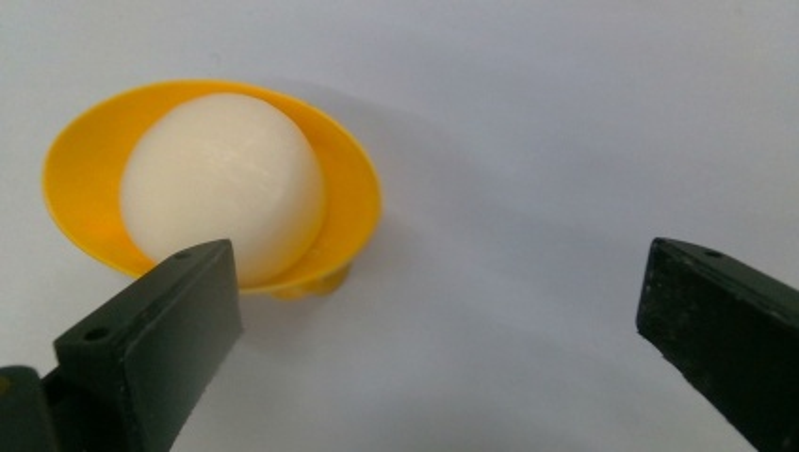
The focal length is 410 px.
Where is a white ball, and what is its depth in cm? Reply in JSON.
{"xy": [223, 181], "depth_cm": 13.2}
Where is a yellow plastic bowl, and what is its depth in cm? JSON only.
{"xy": [93, 145], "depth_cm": 15.5}
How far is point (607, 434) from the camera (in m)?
0.154
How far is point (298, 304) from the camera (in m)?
0.183
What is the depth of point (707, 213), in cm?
17.3
